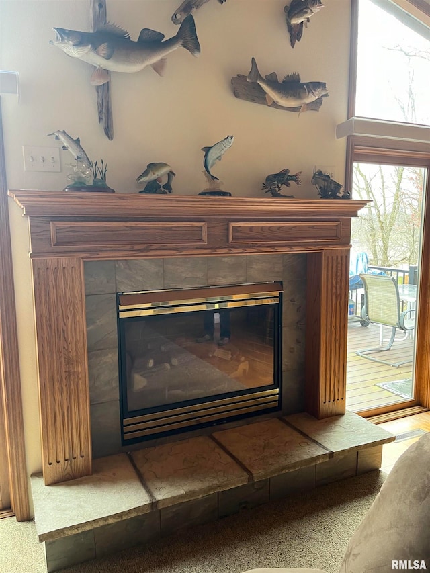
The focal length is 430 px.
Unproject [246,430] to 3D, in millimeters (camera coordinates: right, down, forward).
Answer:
(170, 781, 2311)

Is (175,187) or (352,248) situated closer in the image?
(175,187)

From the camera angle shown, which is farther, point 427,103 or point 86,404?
point 427,103

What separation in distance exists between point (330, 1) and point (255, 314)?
1807 mm

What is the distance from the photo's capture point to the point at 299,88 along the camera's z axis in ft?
7.29

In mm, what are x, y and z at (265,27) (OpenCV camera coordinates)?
(264, -1349, 2211)

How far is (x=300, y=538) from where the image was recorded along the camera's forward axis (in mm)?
1846

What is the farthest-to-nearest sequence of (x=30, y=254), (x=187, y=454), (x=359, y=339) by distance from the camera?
(x=359, y=339) > (x=187, y=454) > (x=30, y=254)

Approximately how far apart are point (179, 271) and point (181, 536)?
1.20 metres

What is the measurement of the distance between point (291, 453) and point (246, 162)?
1499mm

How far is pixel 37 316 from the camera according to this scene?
174 centimetres

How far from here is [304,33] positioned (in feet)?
7.61

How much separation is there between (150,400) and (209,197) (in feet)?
3.49

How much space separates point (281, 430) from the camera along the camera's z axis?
91.0 inches

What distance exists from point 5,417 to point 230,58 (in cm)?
203

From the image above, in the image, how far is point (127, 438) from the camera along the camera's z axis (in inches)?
83.2

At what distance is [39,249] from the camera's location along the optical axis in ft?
5.52

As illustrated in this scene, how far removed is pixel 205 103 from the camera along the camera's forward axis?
83.0 inches

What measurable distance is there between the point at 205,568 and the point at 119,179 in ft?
5.52

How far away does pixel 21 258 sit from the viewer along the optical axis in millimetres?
1840

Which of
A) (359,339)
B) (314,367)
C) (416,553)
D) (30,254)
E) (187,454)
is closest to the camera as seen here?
(416,553)

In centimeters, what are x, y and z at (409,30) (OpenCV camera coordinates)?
(125, -165, 274)
